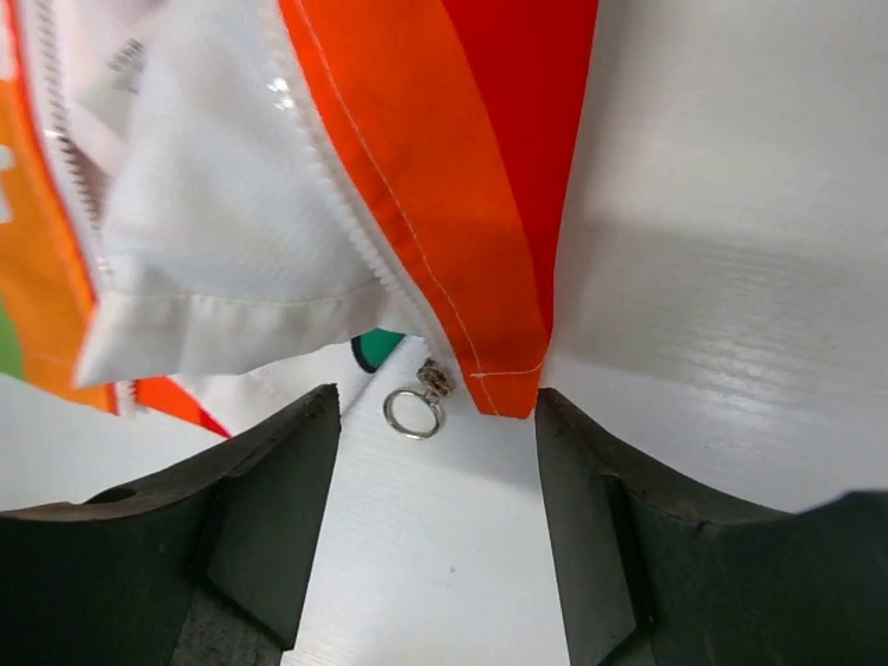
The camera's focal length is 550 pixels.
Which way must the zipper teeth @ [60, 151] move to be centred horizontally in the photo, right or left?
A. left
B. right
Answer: B
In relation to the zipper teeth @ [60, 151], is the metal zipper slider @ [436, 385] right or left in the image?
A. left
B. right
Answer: B
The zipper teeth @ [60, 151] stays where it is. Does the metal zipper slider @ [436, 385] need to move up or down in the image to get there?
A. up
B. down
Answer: A
